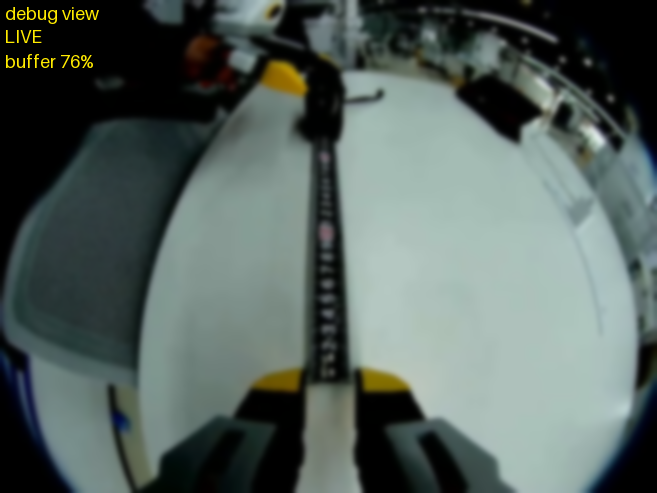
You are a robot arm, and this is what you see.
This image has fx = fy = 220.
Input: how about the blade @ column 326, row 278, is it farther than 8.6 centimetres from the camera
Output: Yep
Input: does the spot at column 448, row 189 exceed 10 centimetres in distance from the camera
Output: Yep
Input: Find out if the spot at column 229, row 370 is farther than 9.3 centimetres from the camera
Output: Yep
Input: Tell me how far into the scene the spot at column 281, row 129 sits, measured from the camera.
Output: Approximately 25.3 centimetres
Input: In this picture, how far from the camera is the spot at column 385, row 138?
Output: Approximately 24.1 centimetres
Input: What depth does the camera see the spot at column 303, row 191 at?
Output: Approximately 19.5 centimetres
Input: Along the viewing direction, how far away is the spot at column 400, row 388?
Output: Approximately 7.9 centimetres
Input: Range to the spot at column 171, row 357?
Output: Approximately 12.5 centimetres
